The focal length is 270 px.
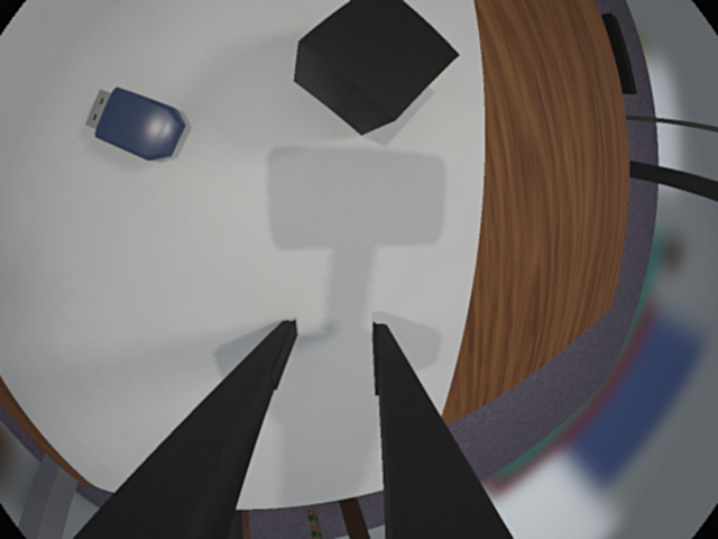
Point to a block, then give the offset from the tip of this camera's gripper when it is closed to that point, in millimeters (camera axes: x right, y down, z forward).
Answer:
[370, 61], offset (13, -74, -52)

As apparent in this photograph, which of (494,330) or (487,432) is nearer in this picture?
(494,330)

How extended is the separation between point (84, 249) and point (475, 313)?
19.1cm

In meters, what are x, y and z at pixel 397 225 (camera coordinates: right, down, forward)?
(0.015, -0.017, 0.102)

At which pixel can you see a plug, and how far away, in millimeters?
(136, 124), 56 millimeters

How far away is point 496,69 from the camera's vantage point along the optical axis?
0.290 ft

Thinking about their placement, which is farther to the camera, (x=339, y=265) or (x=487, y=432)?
(x=487, y=432)

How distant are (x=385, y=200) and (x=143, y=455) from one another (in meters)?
0.23

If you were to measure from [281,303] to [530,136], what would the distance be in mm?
144

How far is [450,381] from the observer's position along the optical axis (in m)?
0.15

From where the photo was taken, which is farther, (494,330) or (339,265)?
(494,330)

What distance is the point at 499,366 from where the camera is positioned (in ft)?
0.53

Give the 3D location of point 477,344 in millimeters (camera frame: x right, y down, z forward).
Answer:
(70, 44, 143)

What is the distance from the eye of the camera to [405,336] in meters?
0.12

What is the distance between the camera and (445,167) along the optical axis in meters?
0.10

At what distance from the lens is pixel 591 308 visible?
185 mm

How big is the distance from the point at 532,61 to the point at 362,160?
117 millimetres

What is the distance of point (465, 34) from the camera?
0.256 feet

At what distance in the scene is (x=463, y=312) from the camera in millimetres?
128
